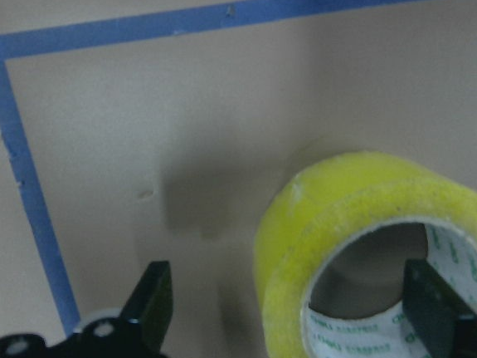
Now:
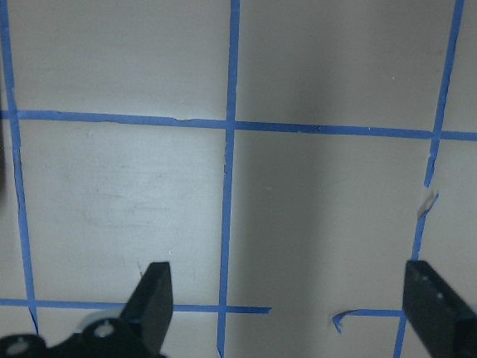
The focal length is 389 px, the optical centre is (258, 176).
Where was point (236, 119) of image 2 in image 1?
[1, 32]
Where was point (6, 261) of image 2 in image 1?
out of view
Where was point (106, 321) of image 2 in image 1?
on the gripper
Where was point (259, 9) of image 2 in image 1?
out of view
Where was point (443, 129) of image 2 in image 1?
out of view
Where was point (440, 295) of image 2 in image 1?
on the gripper
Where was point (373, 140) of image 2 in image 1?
[378, 22]
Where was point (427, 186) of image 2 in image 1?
out of view
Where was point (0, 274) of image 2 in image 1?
out of view
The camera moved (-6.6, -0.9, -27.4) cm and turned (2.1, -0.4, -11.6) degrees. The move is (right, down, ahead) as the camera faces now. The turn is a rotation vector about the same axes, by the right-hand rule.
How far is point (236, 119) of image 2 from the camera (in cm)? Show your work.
In image 1: (1, 32)
Lens distortion: small
Corrected for the turn = (1, 32) rotated by (-2.1, 0.4, 11.6) degrees = (41, 1)
Parallax in x = 41 - 236 = -195 px
Pixels from centre = 41 - 258 = -217 px
Depth = (focal length · move right - pixels from centre · move ahead) / parallax = (389 · (-6.6) - (-217) · (-27.4)) / (-195) = (-2567.4 - 5945.8) / (-195) = -8513.2 / (-195) = 43.7 cm
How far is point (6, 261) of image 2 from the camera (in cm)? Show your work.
In image 1: out of view, so can't triangulate
Depth by eye ≈ 46.5 cm
